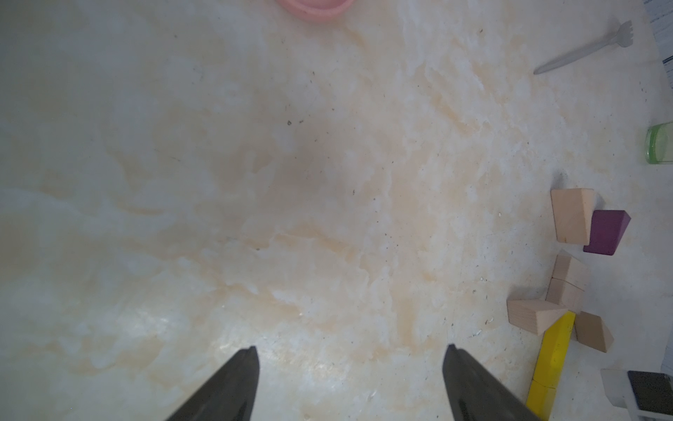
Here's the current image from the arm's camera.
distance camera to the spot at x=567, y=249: 0.296 m
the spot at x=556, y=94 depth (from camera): 0.259 m
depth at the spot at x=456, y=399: 0.082 m
